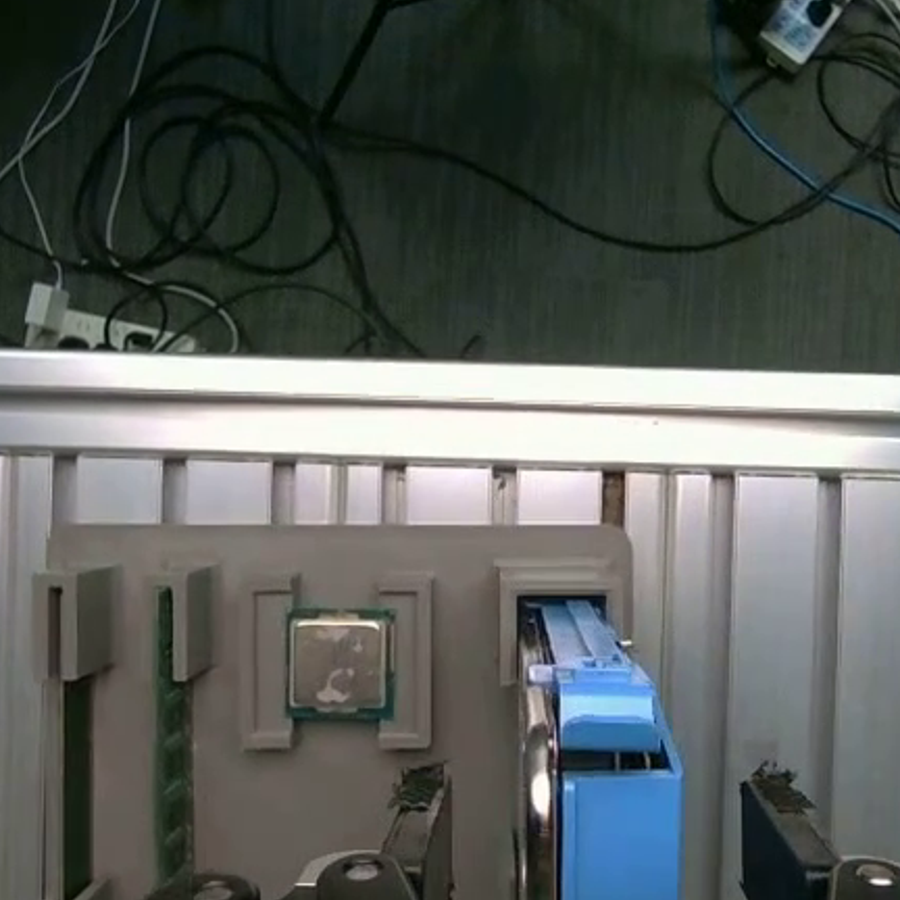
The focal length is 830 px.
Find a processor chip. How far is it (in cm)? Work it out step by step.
Location: (340, 665)
Endpoints: (340, 611), (340, 717)
Size in the image = 717 - 611 = 106 px
Physical size: about 3.6 cm
Depth = focal length * physical size / size in the image = 830 * 3.6 / 106 = 28.2 cm
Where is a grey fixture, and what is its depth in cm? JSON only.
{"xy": [457, 686], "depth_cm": 28.9}
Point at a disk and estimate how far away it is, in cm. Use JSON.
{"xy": [605, 788], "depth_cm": 14.0}
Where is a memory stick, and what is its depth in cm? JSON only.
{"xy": [165, 738], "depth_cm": 26.7}
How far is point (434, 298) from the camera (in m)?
1.12
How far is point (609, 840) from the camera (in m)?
0.14
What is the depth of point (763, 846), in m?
0.13
